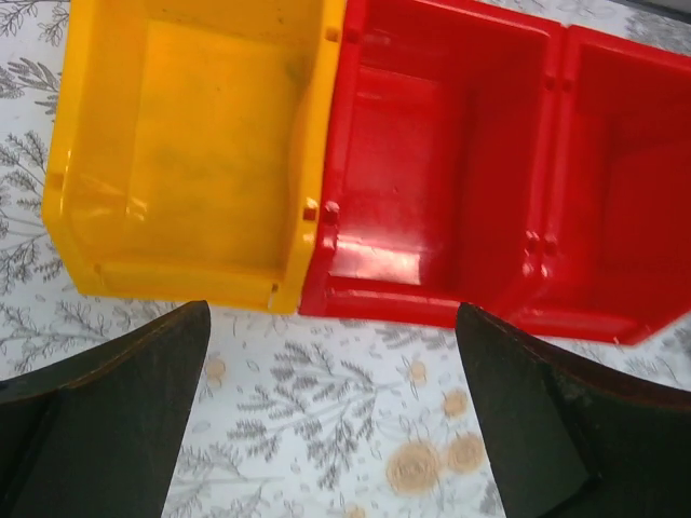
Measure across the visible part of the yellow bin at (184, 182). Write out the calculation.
Actual size: about 12.0 cm
Opposite edges: (55, 127), (323, 160)
Apparent size = sqrt((323 - 55)^2 + (160 - 127)^2) = 270 px
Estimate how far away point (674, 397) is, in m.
0.07
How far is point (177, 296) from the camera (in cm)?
23.8
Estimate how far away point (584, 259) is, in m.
0.32
